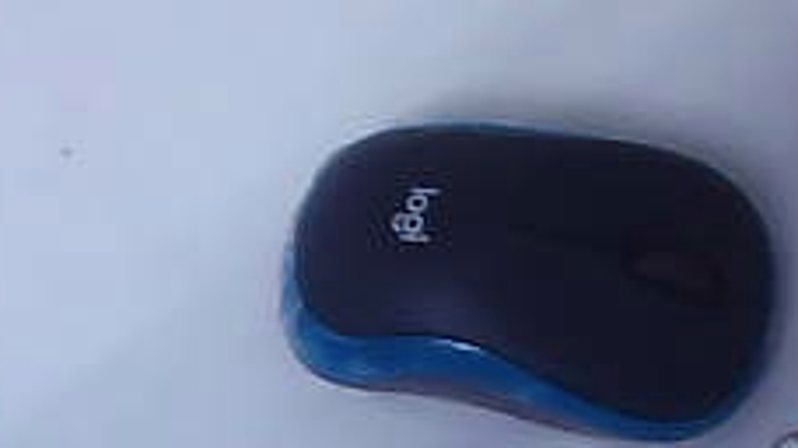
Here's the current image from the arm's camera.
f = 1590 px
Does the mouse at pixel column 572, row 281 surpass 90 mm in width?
No.

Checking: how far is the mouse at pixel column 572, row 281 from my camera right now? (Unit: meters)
Roughly 0.292 m from the viewpoint.

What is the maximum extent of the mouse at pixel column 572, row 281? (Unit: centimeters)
Maybe 9.3 cm.

